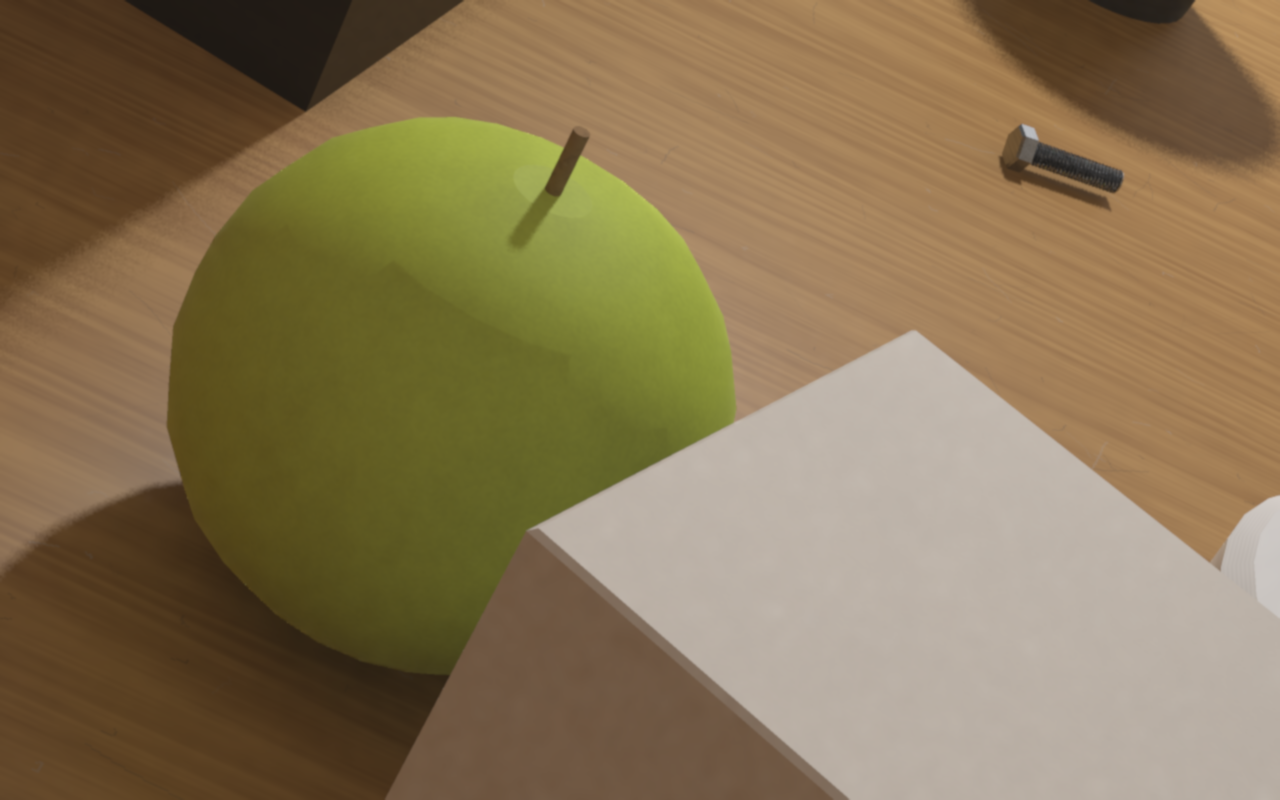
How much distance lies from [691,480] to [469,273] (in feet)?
0.171

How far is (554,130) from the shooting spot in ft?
1.761

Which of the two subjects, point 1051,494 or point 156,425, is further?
point 156,425

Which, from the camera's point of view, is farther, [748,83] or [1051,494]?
[748,83]

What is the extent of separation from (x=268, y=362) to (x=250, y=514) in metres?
0.022

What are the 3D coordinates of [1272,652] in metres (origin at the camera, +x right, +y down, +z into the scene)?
(0.081, 0.032, 0.337)

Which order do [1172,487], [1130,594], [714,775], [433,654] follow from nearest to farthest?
1. [714,775]
2. [1130,594]
3. [433,654]
4. [1172,487]

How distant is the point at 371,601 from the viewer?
35.5 cm

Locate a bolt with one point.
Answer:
[1057, 161]

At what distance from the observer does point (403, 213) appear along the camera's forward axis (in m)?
0.352

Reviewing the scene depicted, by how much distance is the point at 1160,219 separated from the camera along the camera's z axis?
626 mm

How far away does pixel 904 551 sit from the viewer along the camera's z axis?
32.0cm

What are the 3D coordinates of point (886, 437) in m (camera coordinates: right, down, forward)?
(0.032, 0.005, 0.338)

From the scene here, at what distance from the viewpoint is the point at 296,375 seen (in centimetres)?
34.6

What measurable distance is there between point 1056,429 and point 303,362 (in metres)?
0.222

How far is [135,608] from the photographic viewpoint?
1.238 feet

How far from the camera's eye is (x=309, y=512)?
349 mm

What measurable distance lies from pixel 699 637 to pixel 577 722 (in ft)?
0.059
